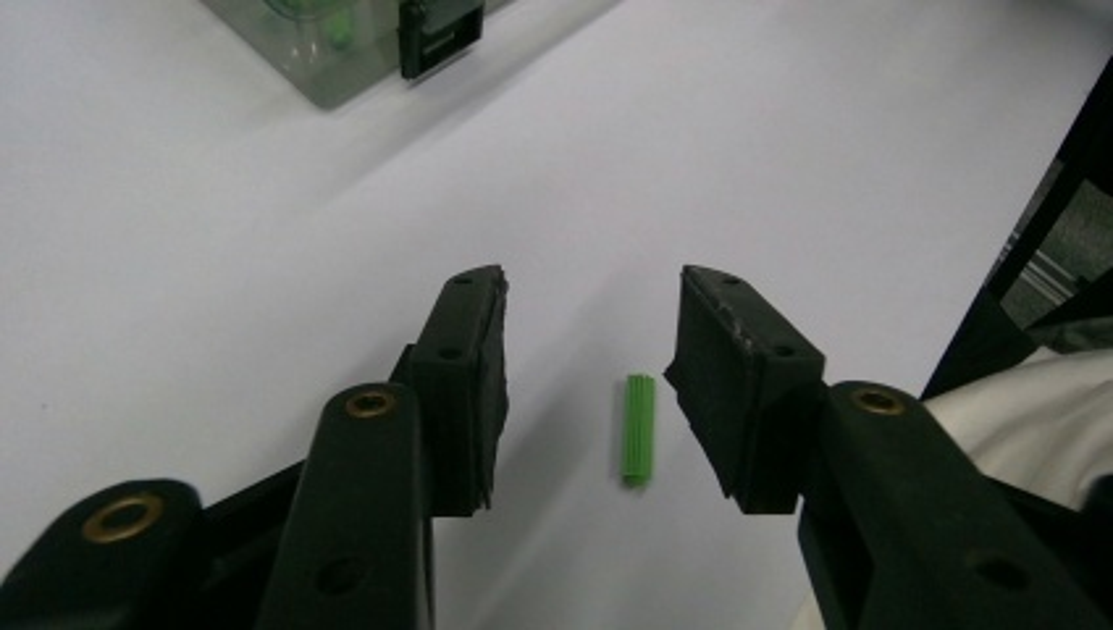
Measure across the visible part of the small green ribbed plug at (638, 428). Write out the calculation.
True span: about 2.6 cm
Endpoints: (635, 487), (641, 374)
Apparent span = sqrt((641 - 635)^2 + (487 - 374)^2) = 113 px
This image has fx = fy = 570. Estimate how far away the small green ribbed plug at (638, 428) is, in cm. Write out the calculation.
Distance = focal length * true span / apparent span = 570 * 2.6 / 113 = 13.1 cm
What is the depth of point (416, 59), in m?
0.15
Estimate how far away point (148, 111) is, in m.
0.15
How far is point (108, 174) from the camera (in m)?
0.14
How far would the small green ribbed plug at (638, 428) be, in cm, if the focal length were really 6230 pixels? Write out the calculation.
Distance = focal length * true span / apparent span = 6230 * 2.6 / 113 = 143.3 cm
